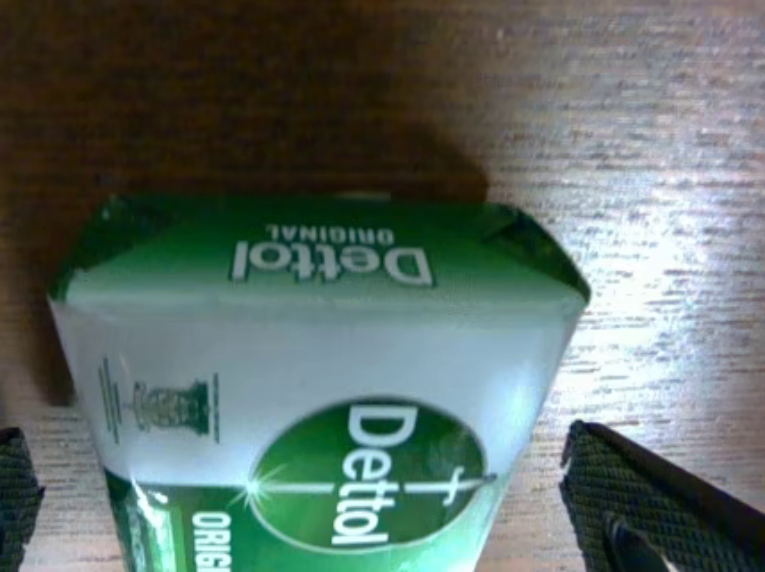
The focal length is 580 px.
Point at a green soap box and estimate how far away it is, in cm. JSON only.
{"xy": [314, 376], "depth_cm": 6.0}
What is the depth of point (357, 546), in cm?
7.5
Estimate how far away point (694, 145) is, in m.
0.076
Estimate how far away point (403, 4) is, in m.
0.066
